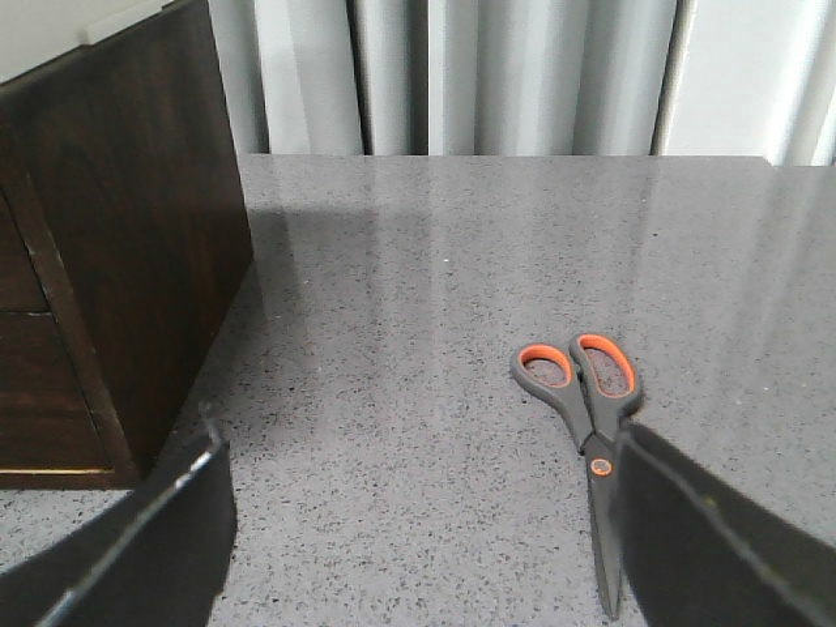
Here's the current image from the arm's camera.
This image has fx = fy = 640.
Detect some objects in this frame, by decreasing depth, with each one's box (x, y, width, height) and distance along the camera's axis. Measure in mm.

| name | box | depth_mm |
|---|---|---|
| white curtain | [252, 0, 584, 165] | 712 |
| gray scissors | [511, 333, 130, 286] | 372 |
| dark wooden cabinet | [0, 0, 252, 487] | 319 |

